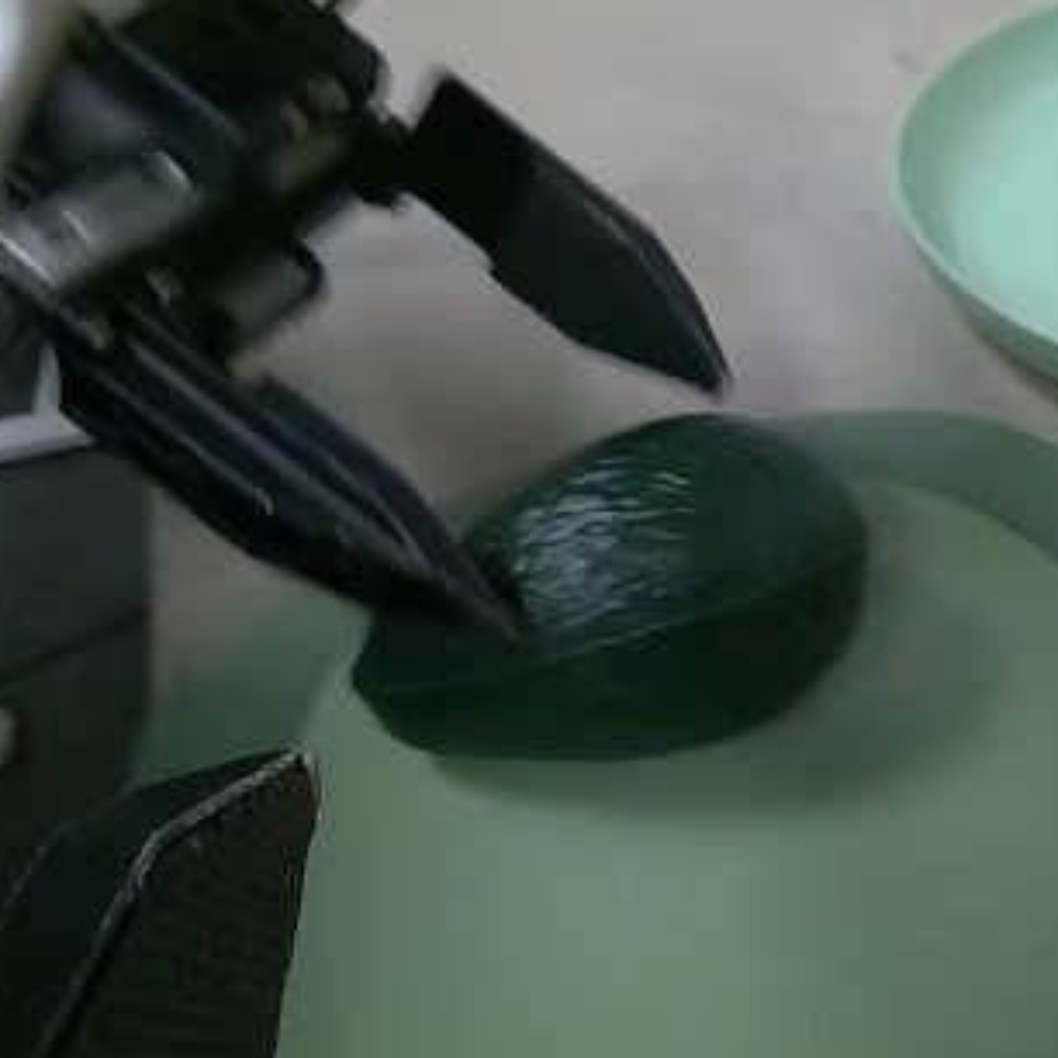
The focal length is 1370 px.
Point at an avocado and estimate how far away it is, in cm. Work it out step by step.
Position in the image: (617, 579)
Edge pixels: (387, 729), (851, 497)
Apparent span = √((851 − 387)² + (729 − 497)²) = 519 px
Real span ≈ 8.6 cm
Depth = focal length × real span / apparent span = 1370 × 8.6 / 519 = 22.7 cm
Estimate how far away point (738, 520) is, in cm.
21.8
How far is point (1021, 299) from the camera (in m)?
0.315
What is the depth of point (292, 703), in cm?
25.6
